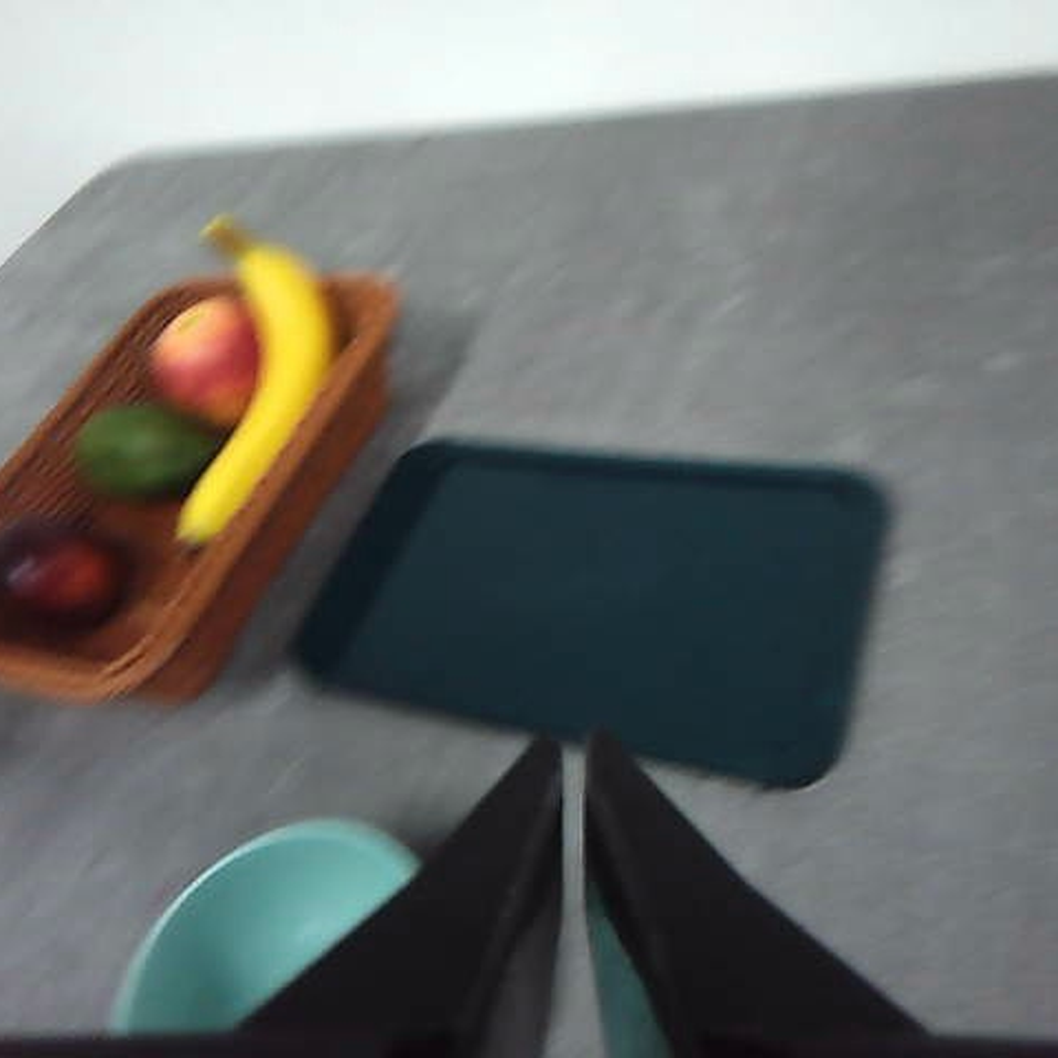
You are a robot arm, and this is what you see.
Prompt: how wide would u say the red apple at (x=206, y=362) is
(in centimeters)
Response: 5.7

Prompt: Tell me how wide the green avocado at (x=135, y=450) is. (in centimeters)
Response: 5.0

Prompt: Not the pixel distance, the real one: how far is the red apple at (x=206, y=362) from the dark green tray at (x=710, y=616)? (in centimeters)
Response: 31.9

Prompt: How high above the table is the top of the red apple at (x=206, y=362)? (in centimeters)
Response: 8.3

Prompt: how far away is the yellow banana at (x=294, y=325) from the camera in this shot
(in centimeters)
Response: 56.1

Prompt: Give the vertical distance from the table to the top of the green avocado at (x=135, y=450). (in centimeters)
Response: 6.8

